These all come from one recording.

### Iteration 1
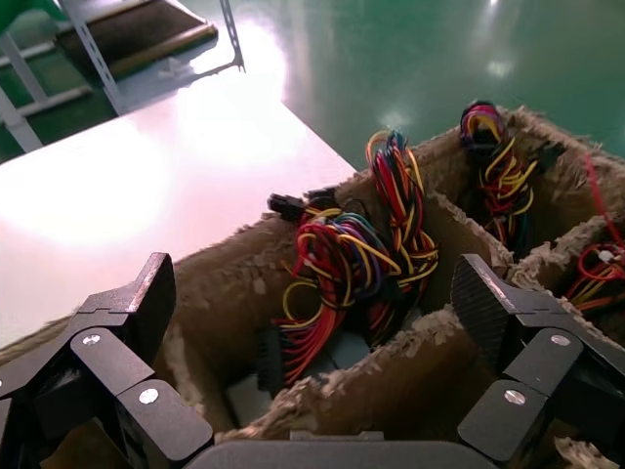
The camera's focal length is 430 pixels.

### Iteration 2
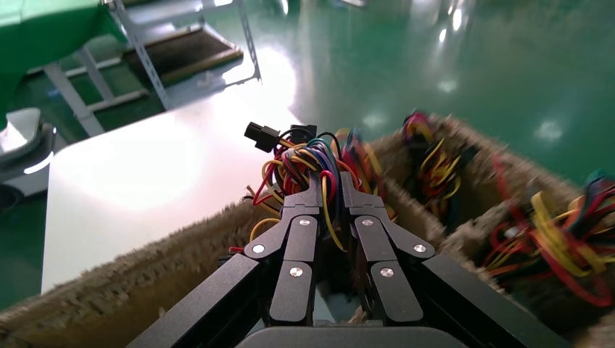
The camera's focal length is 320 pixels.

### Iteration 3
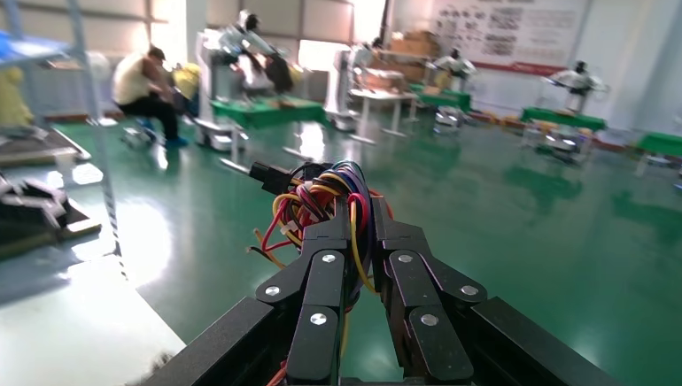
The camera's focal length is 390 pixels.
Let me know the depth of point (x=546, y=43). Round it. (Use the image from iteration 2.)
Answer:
Looks like 2.31 metres.
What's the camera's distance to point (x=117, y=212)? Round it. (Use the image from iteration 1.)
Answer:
Depth: 0.69 metres.
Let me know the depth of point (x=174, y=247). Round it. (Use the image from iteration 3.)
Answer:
2.44 metres, roughly.
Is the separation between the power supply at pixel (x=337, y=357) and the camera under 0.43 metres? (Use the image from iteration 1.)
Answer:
Yes
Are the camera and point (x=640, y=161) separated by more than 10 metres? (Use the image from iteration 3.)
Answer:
No
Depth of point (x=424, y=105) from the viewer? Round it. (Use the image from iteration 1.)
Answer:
The camera is 1.88 metres from point (x=424, y=105).
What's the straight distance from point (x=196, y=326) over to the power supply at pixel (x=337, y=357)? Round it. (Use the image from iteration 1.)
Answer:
0.10 metres
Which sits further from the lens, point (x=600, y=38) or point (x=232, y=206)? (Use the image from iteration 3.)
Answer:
The farther one is point (x=600, y=38).
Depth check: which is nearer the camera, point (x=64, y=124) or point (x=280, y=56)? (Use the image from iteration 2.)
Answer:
Point (x=64, y=124), it seems.
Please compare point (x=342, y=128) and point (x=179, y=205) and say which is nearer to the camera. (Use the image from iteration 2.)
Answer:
point (x=179, y=205)
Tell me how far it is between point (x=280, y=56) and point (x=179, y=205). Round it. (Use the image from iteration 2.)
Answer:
Close to 2.18 metres.
